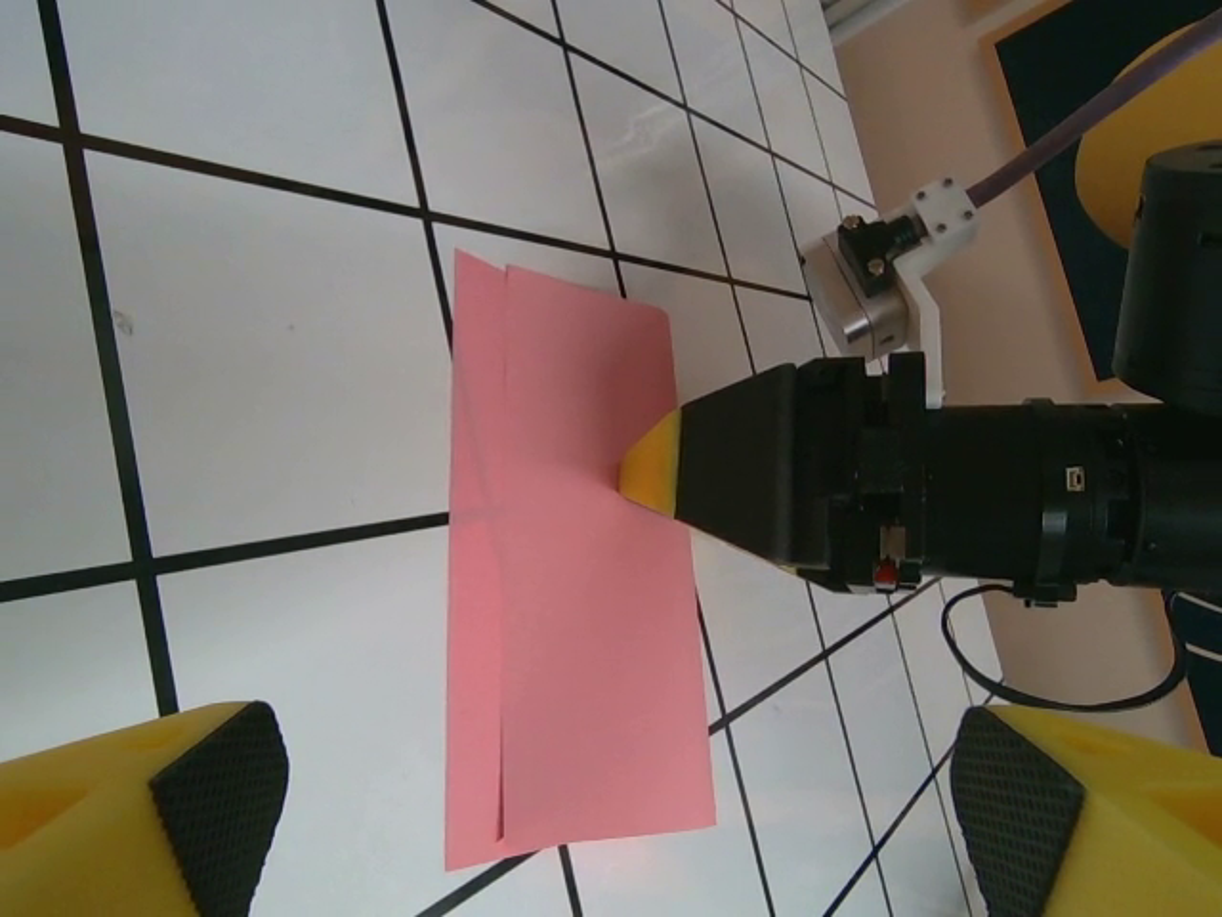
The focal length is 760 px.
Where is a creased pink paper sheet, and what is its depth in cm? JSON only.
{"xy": [575, 711], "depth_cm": 24.7}
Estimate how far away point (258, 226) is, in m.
0.20
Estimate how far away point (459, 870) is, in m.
0.20
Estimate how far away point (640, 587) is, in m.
0.29
